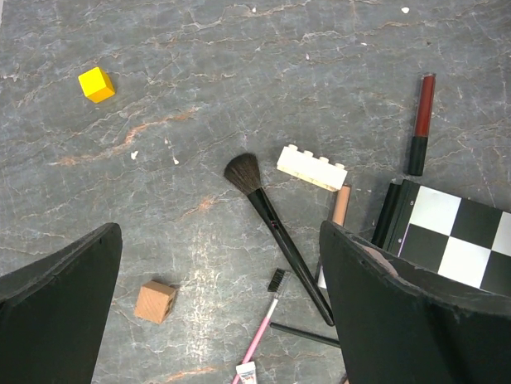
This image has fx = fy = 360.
Query: I'm wondering whether the brown cube at (155, 298) is less wide than 16 mm. Write 1 for yes and 0 for no.
Result: 0
Query: Calculate the distance from the makeup brush at (240, 172) to the brown cube at (155, 298). Reply in plain English.
Result: roughly 149 mm
Query: What distance is the makeup brush at (240, 172) from the camera at? Reply in plain English.
Result: 360 mm or so.
